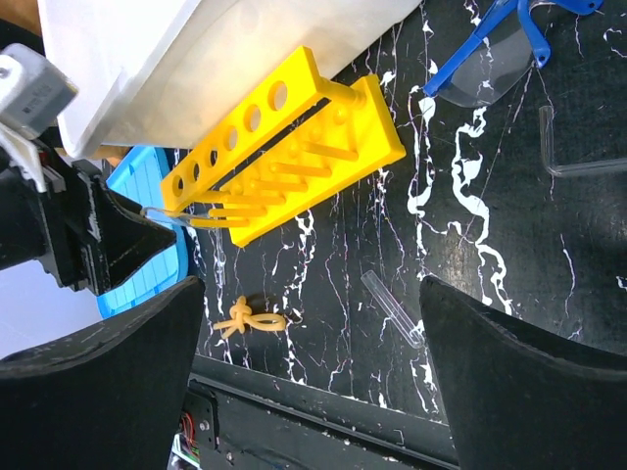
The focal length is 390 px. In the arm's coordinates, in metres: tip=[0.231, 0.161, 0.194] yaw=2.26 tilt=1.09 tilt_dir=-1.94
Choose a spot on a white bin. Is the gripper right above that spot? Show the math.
White bin: pixel (160, 69)
Where the gripper would land: (483, 265)
Error right in the image ≈ -0.150 m
Error up in the image ≈ 0.138 m
Image right, in the arm's axes = (cos(yaw), sin(yaw)) = (cos(2.26), sin(2.26)) = (-0.636, 0.772)
Image up, in the arm's axes = (-sin(yaw), cos(yaw)) = (-0.772, -0.636)
Move = error right * image right + error up * image up = -0.150 * (-0.636, 0.772) + 0.138 * (-0.772, -0.636) = (-0.011, -0.204) m
Target = tip + move = (0.231, 0.161) + (-0.011, -0.204) = (0.220, -0.043) m
Distance to move = sqrt((-0.011)^2 + (-0.204)^2) = 0.204 m
Lined up (within 0.02 m)? 0.204 >= 0.02, so no
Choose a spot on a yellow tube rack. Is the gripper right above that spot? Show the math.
Yellow tube rack: pixel (349, 139)
Where the gripper would land: (483, 265)
Error right in the image ≈ -0.105 m
Error up in the image ≈ 0.109 m
Image right, in the arm's axes = (cos(yaw), sin(yaw)) = (cos(2.26), sin(2.26)) = (-0.636, 0.772)
Image up, in the arm's axes = (-sin(yaw), cos(yaw)) = (-0.772, -0.636)
Move = error right * image right + error up * image up = -0.105 * (-0.636, 0.772) + 0.109 * (-0.772, -0.636) = (-0.017, -0.150) m
Target = tip + move = (0.231, 0.161) + (-0.017, -0.150) = (0.214, 0.011) m
Distance to move = sqrt((-0.017)^2 + (-0.150)^2) = 0.151 m
Lined up (within 0.02 m)? 0.151 >= 0.02, so no
